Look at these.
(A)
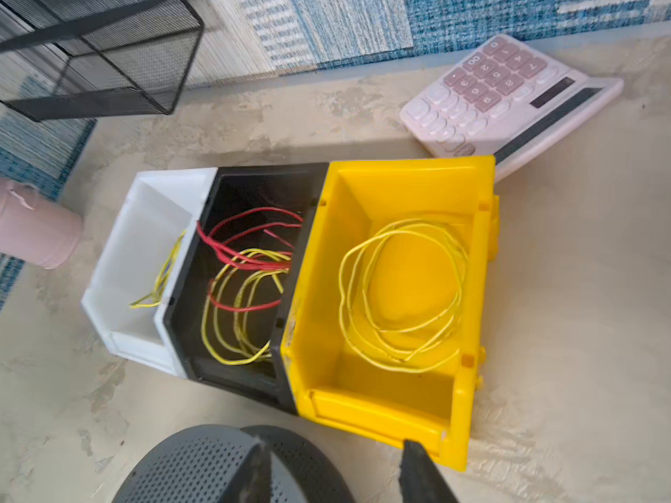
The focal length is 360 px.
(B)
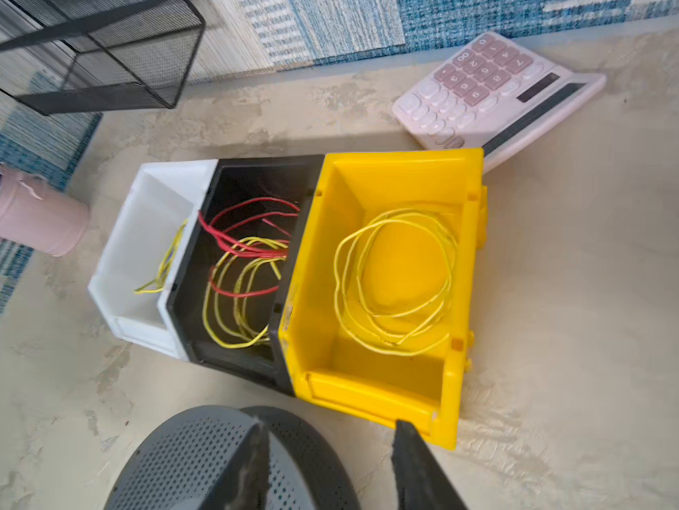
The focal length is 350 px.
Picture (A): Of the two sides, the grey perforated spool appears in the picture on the left.
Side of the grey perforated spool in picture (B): left.
